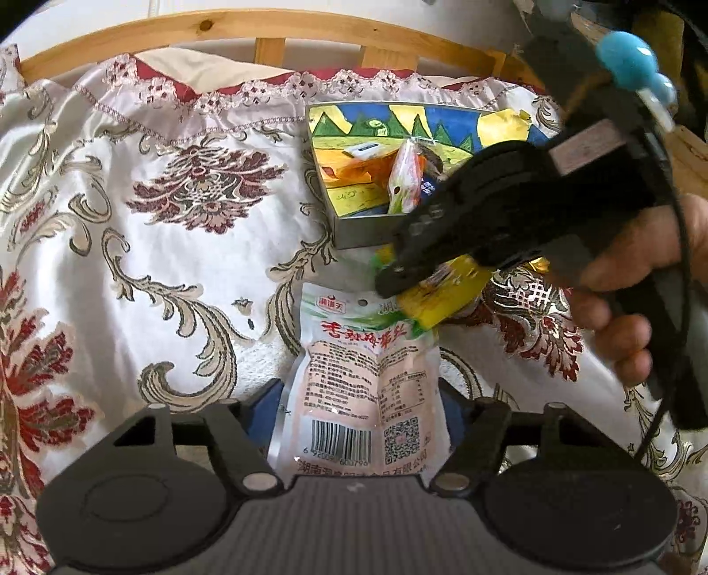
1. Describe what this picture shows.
A black gripper is around a snack packet with Chinese writing on a shiny floral fabric, while a hand on the right holds another black gripping device with a yellow packet near it, and a colourful open box of small items sits behind.
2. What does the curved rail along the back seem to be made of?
Light-coloured wood
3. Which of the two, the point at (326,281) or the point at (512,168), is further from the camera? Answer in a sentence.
The farther one is the point at (326,281).
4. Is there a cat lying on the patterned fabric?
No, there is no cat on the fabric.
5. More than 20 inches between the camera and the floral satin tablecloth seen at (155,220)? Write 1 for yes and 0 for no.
0
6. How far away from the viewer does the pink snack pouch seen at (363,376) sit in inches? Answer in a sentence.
It's 6.3 inches away.
